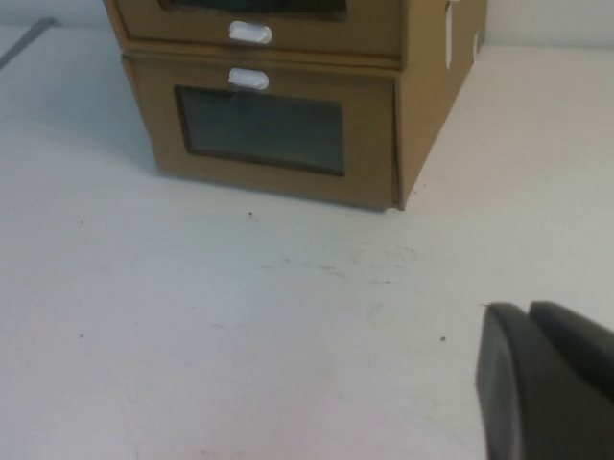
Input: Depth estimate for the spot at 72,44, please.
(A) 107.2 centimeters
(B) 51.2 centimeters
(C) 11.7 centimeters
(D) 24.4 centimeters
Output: A
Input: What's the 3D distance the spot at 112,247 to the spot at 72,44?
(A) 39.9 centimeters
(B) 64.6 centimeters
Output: B
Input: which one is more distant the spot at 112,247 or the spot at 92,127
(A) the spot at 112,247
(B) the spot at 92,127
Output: B
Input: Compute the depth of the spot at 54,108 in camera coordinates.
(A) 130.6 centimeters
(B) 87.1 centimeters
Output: B
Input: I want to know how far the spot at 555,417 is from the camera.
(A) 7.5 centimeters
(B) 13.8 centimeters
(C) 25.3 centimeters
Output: A
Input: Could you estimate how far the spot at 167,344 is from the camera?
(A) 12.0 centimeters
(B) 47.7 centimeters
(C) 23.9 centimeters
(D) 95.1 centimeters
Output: B
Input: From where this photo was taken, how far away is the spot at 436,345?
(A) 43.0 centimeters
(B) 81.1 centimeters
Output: A
